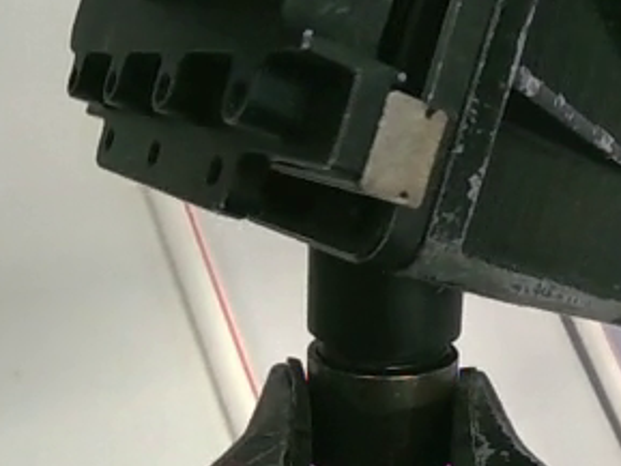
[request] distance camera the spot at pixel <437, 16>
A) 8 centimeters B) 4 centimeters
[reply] A) 8 centimeters
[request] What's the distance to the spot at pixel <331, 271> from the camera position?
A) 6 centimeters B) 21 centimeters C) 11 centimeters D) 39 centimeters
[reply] C) 11 centimeters
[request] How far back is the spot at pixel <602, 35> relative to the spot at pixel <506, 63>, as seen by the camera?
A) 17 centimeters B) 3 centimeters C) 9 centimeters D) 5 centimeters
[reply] B) 3 centimeters
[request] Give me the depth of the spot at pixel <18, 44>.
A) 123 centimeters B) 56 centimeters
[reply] B) 56 centimeters
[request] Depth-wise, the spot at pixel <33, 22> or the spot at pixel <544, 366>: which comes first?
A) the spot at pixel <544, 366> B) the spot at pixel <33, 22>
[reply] B) the spot at pixel <33, 22>
